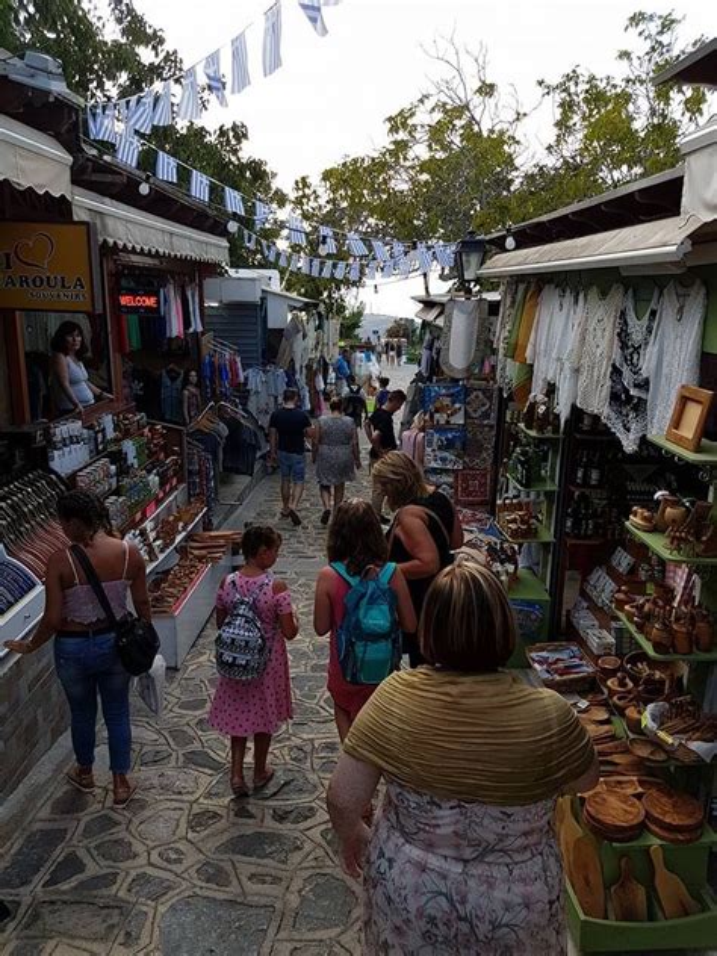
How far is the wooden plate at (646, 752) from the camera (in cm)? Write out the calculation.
Endpoints: (629, 741), (666, 761)
True size ~ 22.0 cm
Apparent size = sqrt((666 - 629)**2 + (761 - 741)**2) = 42 px
Focal length ~ 780 px
Distance from the camera = focal length * true size / apparent size = 780 * 22.0 / 42 = 408.6 cm
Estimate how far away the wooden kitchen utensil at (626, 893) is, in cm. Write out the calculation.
Endpoints: (625, 856), (625, 921)
True size ~ 30.4 cm
Apparent size = 921 - 856 = 65 px
Distance from the camera = focal length * true size / apparent size = 780 * 30.4 / 65 = 364.8 cm
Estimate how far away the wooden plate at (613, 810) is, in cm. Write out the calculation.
Endpoints: (583, 812), (644, 812)
True size ~ 30.1 cm
Apparent size = 644 - 583 = 61 px
Distance from the camera = focal length * true size / apparent size = 780 * 30.1 / 61 = 384.9 cm
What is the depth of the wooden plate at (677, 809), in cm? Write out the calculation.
Endpoints: (643, 804), (704, 816)
True size ~ 30.6 cm
Apparent size = sqrt((704 - 643)**2 + (816 - 804)**2) = 62 px
Distance from the camera = focal length * true size / apparent size = 780 * 30.6 / 62 = 385.0 cm
